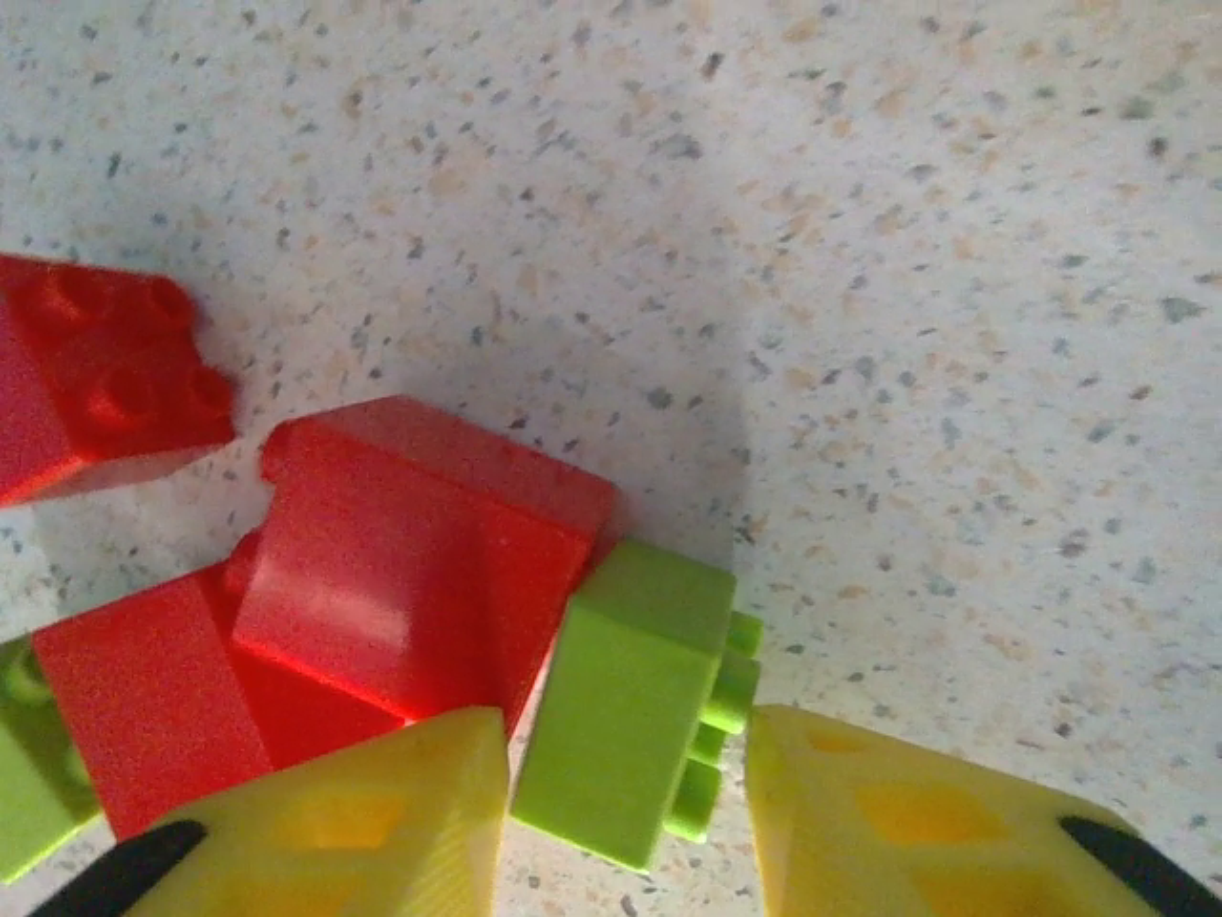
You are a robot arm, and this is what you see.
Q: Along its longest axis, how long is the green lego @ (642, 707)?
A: ~4.2 cm
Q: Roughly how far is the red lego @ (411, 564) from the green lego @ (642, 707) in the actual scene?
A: ~3.3 cm
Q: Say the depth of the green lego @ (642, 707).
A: ~8.9 cm
